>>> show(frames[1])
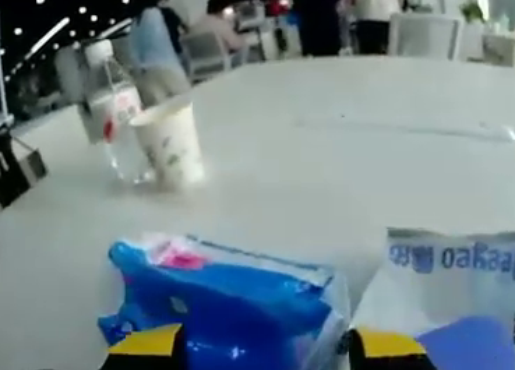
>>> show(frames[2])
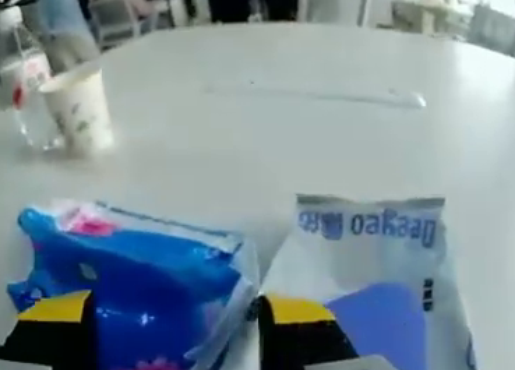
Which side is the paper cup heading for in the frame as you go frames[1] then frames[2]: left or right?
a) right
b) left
b)
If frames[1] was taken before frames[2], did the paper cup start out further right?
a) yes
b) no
a)
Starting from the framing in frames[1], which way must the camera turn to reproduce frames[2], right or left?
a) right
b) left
a)
